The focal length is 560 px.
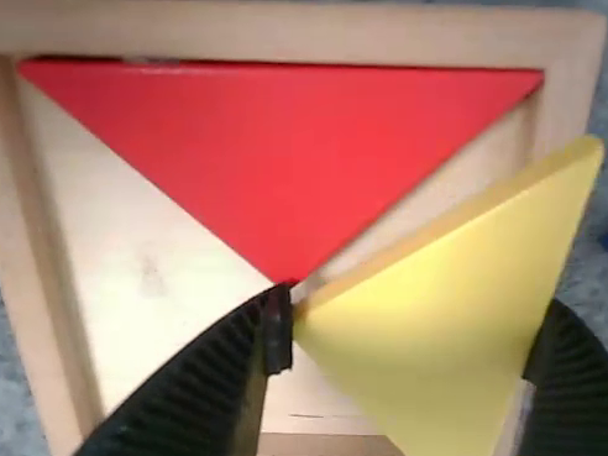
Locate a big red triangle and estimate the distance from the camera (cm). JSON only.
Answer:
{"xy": [277, 148], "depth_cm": 11.9}

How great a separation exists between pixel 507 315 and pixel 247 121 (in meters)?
0.069

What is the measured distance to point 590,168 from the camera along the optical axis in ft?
0.346

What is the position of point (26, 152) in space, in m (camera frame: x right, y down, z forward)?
(-0.061, -0.017, 0.126)

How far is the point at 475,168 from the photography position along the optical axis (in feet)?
0.411

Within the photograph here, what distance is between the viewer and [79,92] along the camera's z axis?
0.114 meters

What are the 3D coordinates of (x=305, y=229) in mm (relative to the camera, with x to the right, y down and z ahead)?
(0, 0, 128)

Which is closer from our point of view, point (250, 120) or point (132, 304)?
point (250, 120)

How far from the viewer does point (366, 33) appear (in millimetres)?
107

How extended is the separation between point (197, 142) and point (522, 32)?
6.8cm

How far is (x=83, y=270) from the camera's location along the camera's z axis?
14.1 cm

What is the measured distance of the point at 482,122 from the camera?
0.114m

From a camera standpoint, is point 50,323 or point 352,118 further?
point 50,323

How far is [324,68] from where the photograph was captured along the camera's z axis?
0.111 m

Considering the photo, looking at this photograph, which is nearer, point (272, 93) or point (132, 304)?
point (272, 93)

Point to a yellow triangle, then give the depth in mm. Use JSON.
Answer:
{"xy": [449, 316], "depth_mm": 122}

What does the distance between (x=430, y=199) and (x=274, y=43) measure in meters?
0.050

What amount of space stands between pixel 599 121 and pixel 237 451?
0.344ft

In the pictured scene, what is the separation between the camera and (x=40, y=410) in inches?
6.20
